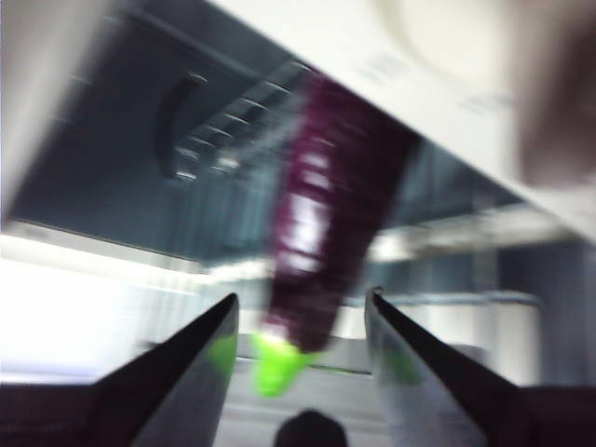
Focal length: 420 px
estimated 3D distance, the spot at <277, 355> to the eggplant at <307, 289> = 2.4 cm
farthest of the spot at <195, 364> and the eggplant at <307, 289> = the eggplant at <307, 289>
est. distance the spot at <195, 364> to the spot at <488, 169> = 8.0 cm
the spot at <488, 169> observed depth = 9.9 cm
